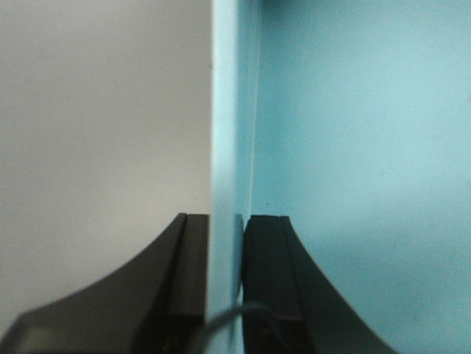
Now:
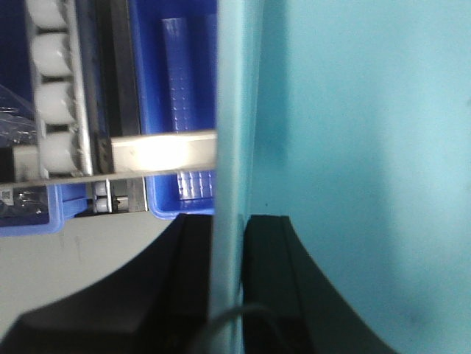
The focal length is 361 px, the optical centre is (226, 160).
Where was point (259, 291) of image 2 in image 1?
on the gripper
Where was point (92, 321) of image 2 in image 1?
on the gripper
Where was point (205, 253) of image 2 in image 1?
[203, 256]
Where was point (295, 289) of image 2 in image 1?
on the gripper
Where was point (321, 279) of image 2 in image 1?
on the gripper
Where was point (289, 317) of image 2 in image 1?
on the gripper
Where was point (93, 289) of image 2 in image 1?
on the gripper
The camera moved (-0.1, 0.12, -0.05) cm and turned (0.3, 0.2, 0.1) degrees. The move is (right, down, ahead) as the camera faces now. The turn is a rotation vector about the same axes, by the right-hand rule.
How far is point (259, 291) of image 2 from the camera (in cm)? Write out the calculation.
Match in image 1: it moves with the camera, so can't triangulate
Estimated depth ≈ 7.7 cm
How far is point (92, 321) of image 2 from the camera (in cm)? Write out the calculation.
Match in image 1: it moves with the camera, so can't triangulate
Estimated depth ≈ 6.0 cm
